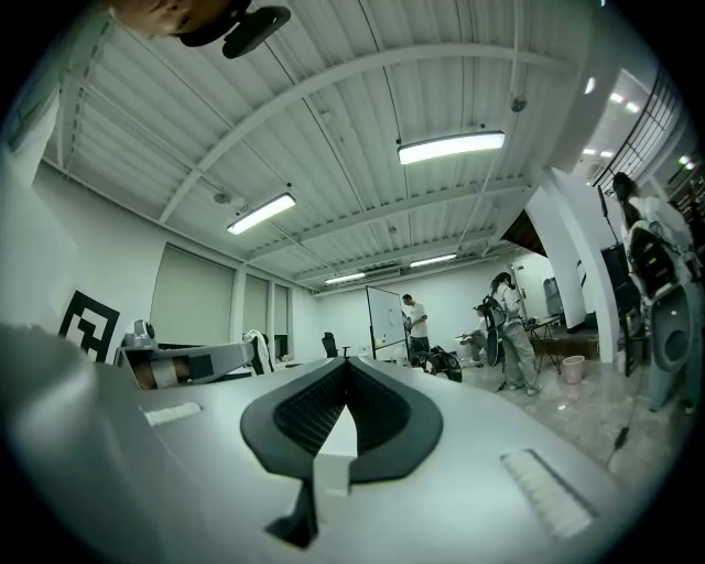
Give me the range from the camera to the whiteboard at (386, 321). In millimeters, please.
2438 mm.
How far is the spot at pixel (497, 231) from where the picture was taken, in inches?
118.0 in.
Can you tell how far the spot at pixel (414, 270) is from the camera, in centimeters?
480.7 cm.
